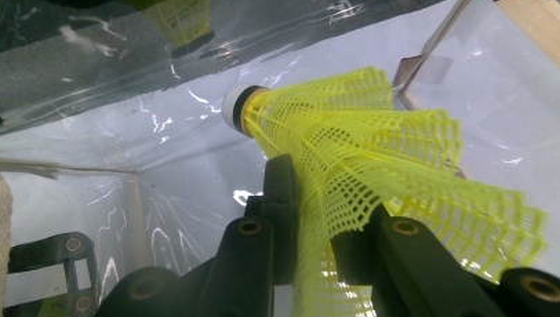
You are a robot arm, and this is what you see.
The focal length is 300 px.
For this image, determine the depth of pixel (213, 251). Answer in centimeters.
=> 21.0 cm
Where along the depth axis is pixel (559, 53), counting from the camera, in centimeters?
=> 30.9 cm
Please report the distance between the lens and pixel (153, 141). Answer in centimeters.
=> 24.8 cm
